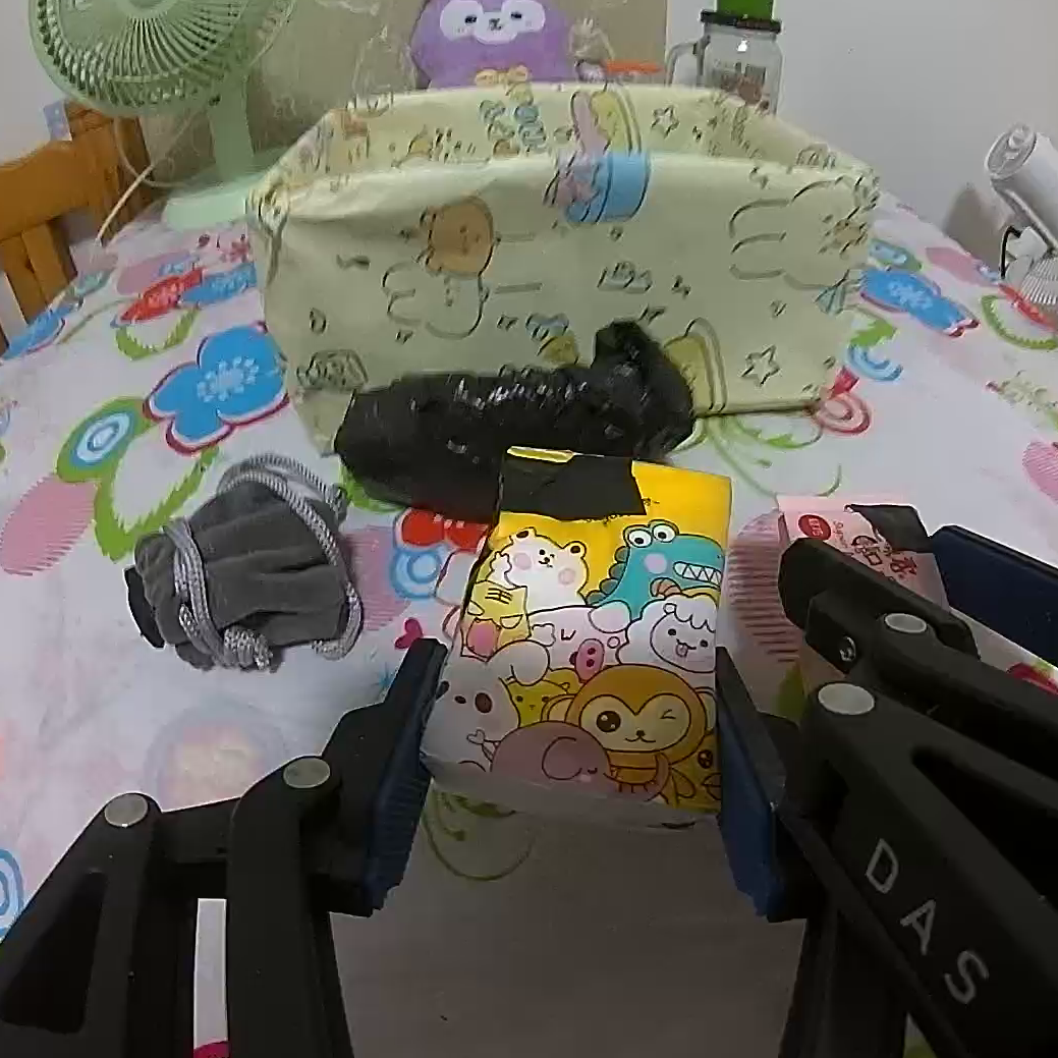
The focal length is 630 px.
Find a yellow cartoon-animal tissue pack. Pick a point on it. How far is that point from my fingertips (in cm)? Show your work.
Where the fingertips would meet: at (563, 656), depth ≈ 13.1 cm
Yellow cartoon-animal tissue pack: at (577, 684), depth ≈ 10.2 cm
Forward = object depth - fingertip depth = 10.2 - 13.1 = -2.9 cm
Right of the fingertips ≈ 0.2 cm
Down from the fingertips ≈ -0.3 cm
Straight-line distance = √(forward² + right² + down²) = √((-2.9)² + 0.2² + (-0.3)²) = 2.9 cm
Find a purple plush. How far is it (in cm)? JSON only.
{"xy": [498, 18], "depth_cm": 42.5}
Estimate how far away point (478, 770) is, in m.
0.092
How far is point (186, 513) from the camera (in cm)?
19.9
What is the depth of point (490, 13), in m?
0.425
